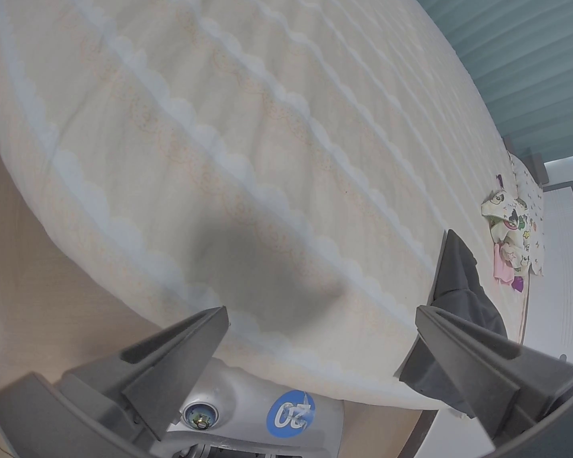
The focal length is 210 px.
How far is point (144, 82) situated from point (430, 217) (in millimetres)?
319

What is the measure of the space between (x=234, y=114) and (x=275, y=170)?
4.9 cm

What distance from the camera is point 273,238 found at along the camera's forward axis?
136 mm

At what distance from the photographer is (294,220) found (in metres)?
0.14

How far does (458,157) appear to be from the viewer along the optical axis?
31.1cm

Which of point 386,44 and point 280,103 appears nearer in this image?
point 280,103

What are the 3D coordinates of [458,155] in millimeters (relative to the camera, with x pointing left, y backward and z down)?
(-342, -313, -144)

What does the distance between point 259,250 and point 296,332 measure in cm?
6.2

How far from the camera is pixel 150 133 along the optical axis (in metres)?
0.11

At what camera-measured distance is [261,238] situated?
0.13 metres

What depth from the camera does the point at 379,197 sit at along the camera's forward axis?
0.19 meters

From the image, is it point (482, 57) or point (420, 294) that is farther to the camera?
point (482, 57)

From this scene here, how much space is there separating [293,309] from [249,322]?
0.099ft

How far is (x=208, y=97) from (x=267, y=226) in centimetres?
9.7

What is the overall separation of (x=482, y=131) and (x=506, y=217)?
41.9 cm

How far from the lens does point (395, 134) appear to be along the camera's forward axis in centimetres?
21.2

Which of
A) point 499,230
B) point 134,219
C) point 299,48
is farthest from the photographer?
point 499,230

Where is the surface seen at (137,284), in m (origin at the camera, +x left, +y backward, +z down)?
(0.083, -0.104, 0.032)

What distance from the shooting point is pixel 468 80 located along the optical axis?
595 millimetres

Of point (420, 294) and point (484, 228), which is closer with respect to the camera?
point (420, 294)

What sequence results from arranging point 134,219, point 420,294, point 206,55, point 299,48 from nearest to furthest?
point 134,219
point 206,55
point 299,48
point 420,294

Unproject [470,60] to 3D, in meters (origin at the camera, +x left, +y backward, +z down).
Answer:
(-1.160, -0.747, -1.096)

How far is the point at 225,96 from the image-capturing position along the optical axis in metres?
0.13
